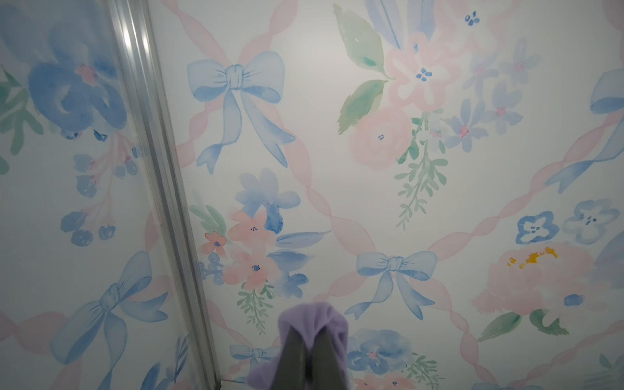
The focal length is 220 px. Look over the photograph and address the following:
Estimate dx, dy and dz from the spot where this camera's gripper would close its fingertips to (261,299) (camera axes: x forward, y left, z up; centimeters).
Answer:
(37.4, 9.7, -14.7)

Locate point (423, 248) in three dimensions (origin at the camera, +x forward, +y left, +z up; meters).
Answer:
(0.391, -0.209, -0.081)

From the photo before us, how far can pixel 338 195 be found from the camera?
37.0cm

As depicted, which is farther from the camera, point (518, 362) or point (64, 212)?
point (518, 362)

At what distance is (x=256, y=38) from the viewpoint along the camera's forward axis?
299mm

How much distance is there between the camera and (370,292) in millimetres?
436

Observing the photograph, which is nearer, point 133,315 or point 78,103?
point 78,103

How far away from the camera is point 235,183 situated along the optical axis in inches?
14.86

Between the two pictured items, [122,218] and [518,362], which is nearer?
[122,218]

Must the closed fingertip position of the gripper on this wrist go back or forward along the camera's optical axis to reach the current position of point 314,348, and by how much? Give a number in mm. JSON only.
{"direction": "back", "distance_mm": 21}

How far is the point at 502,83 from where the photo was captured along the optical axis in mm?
293

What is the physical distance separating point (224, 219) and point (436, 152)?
373mm

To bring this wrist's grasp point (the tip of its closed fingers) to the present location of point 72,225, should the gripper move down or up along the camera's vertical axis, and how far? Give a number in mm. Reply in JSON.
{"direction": "up", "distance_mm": 25}

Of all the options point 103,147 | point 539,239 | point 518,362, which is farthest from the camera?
point 518,362

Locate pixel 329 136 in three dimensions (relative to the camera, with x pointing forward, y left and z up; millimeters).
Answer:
(337, -34, 91)

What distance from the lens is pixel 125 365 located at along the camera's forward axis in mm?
327

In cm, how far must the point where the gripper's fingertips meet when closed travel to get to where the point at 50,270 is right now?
30.1

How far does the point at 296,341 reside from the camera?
0.248 ft

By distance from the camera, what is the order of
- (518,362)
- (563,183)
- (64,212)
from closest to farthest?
(64,212)
(563,183)
(518,362)

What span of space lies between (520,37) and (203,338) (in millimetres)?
730

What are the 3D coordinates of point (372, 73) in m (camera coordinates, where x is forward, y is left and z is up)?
(0.302, -0.091, 0.164)

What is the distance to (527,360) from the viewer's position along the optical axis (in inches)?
17.80

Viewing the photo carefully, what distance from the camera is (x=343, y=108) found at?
1.053 feet

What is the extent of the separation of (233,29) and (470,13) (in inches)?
12.02

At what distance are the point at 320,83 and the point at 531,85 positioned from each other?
0.282 m

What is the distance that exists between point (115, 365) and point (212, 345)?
0.816 ft

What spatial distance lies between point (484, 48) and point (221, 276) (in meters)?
0.555
